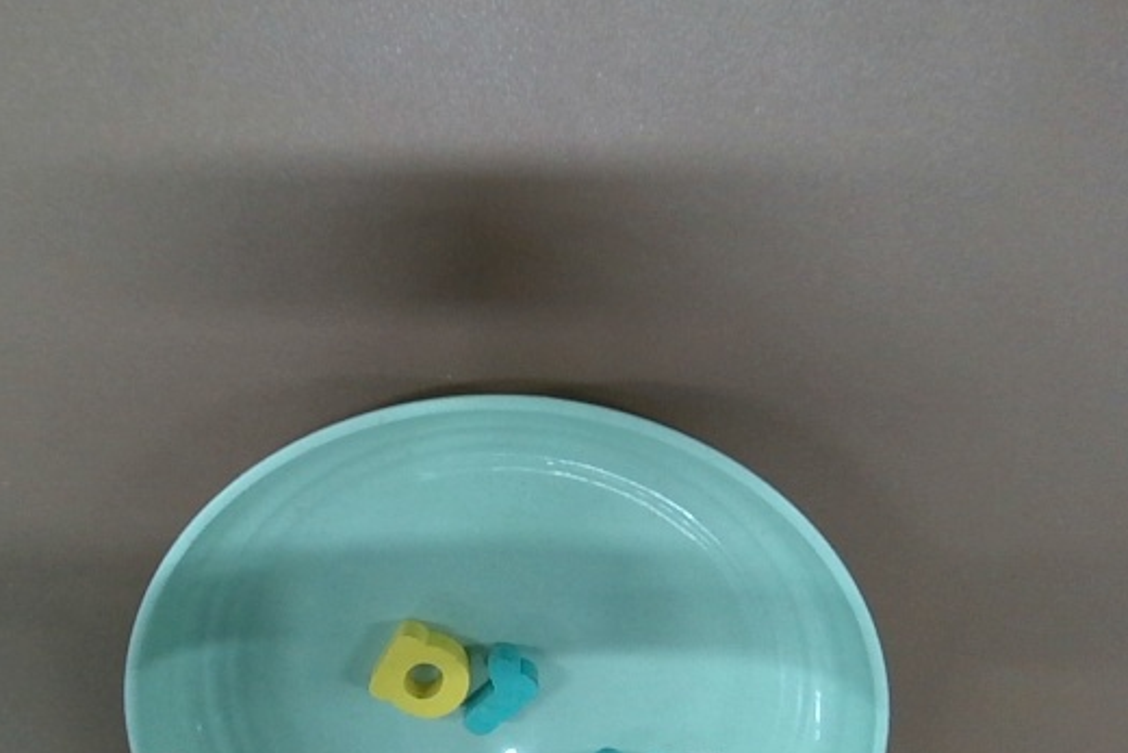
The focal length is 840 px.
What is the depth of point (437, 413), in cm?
18.6
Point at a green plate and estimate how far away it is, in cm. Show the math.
Pixel: (506, 513)
Endpoints: (124, 682), (886, 682)
Span in pixels = 886 - 124 = 762 px
Physical span ≈ 19.4 cm
Distance = focal length · physical span / span in pixels = 840 · 19.4 / 762 = 21.4 cm
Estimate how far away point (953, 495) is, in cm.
21.5
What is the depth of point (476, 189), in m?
0.19
